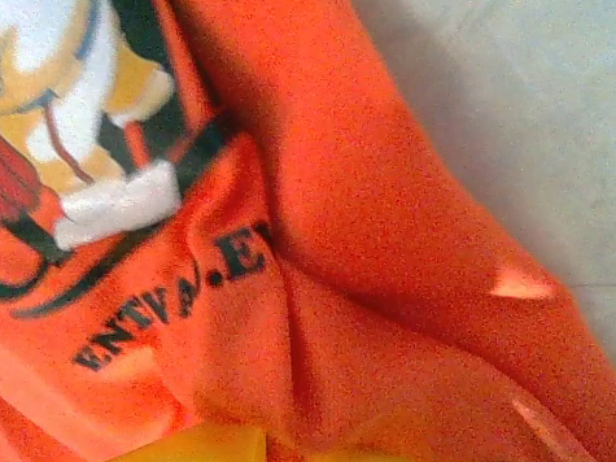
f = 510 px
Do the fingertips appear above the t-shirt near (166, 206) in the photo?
No
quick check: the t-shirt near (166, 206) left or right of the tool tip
Left
